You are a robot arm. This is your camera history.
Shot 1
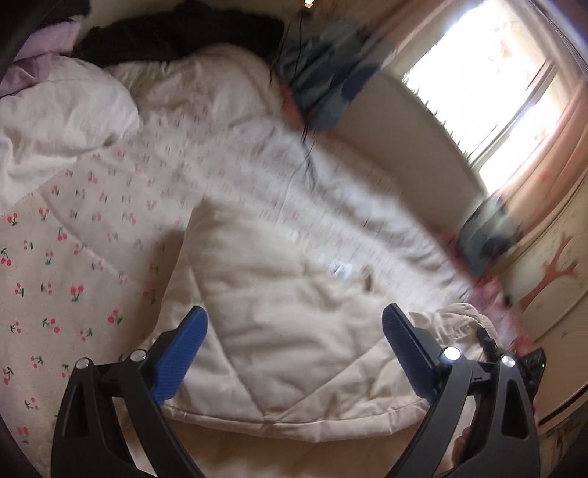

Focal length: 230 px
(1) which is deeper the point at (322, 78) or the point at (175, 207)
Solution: the point at (322, 78)
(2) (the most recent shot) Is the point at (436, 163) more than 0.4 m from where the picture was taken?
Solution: yes
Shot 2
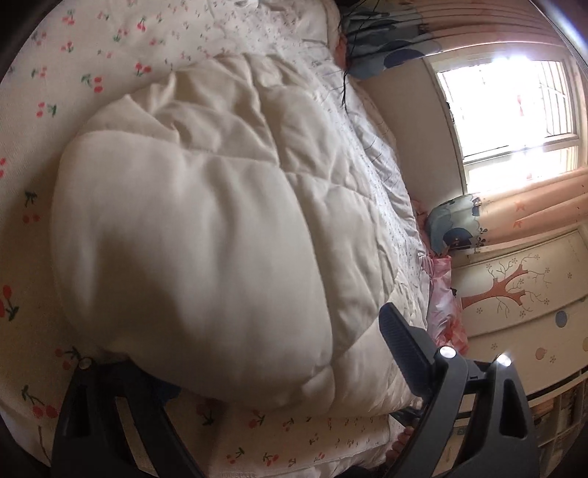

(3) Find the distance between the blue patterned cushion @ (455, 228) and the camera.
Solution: 1.214 m
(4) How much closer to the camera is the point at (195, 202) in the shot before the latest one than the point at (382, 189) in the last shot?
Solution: 0.448 m
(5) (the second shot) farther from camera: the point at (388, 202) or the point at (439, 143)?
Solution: the point at (439, 143)
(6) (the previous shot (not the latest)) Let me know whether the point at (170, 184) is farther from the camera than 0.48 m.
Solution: no
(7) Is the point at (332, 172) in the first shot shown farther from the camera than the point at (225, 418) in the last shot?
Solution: yes
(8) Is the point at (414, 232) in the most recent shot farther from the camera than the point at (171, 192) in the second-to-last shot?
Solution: yes
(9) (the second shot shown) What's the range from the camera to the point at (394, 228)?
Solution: 0.753 m
